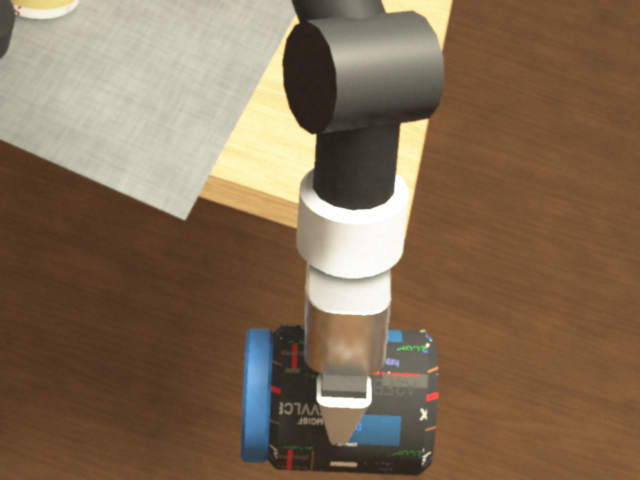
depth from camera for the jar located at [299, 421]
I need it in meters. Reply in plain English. 1.17 m from the camera.
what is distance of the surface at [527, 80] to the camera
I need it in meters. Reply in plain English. Looks like 2.87 m.
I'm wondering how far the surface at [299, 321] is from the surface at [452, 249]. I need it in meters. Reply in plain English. I get 0.25 m.
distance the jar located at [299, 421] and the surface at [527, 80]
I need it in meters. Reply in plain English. It comes to 1.75 m.
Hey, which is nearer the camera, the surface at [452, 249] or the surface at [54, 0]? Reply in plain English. Looks like the surface at [54, 0].
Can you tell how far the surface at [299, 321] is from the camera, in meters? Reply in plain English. Its depth is about 2.47 m.
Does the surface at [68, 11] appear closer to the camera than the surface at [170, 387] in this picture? yes
